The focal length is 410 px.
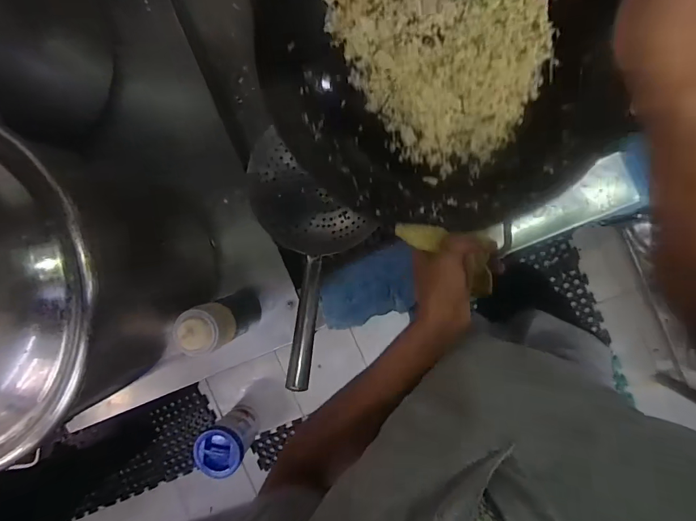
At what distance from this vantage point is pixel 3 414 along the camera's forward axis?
1.566 feet

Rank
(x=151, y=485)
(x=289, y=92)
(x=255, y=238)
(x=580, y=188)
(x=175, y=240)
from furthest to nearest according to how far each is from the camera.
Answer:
(x=151, y=485) > (x=255, y=238) > (x=175, y=240) > (x=580, y=188) > (x=289, y=92)

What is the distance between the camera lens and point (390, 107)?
1.886ft

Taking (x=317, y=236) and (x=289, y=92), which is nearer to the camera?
(x=289, y=92)

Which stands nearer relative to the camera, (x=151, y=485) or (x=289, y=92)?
(x=289, y=92)

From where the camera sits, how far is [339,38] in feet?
1.779

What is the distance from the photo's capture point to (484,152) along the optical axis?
1.854 ft

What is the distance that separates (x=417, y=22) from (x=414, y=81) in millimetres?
75

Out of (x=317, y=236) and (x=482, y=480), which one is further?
(x=317, y=236)

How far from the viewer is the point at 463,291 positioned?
0.450m

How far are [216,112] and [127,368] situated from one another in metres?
0.445

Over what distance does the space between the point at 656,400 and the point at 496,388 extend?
1327 mm

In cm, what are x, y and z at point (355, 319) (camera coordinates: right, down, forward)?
(1.2, 9.9, 68.6)

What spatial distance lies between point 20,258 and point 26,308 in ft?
0.167

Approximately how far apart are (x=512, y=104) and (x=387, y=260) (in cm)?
28.9

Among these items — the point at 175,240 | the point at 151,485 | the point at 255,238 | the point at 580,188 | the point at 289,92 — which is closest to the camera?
the point at 289,92

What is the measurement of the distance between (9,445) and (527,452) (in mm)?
526

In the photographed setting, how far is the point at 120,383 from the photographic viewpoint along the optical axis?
61.9cm

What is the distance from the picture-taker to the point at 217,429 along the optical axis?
56.80 inches

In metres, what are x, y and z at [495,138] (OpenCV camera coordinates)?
(0.204, -0.168, 0.563)

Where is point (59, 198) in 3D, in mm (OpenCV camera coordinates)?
(-282, -61, 399)

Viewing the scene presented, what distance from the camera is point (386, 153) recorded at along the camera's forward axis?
573 millimetres

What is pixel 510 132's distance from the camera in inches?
22.02
